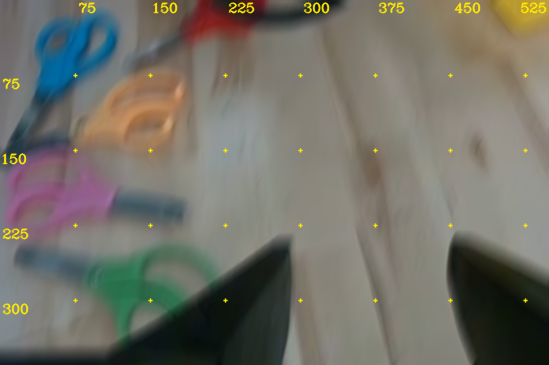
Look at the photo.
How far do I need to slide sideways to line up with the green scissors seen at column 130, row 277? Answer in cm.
12.6 to the left

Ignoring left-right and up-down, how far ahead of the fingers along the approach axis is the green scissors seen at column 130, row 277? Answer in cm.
10.9

